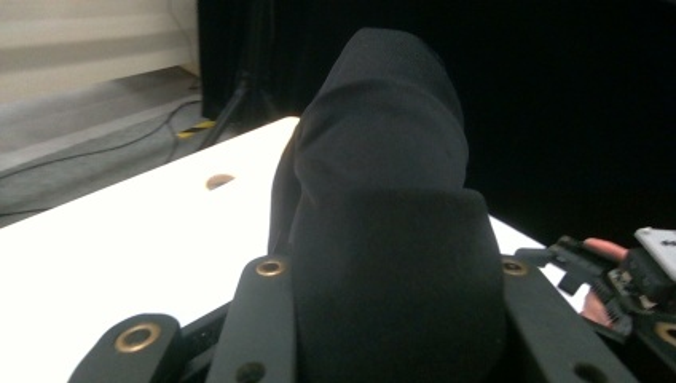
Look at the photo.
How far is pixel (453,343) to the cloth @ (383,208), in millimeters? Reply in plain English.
A straight line from pixel (453,343) to the cloth @ (383,208) would be 27 millimetres long.
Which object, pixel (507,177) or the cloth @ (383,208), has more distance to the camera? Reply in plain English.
Of the pair pixel (507,177) and the cloth @ (383,208), the one farther out is pixel (507,177).
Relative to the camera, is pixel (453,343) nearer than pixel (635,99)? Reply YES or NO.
YES.
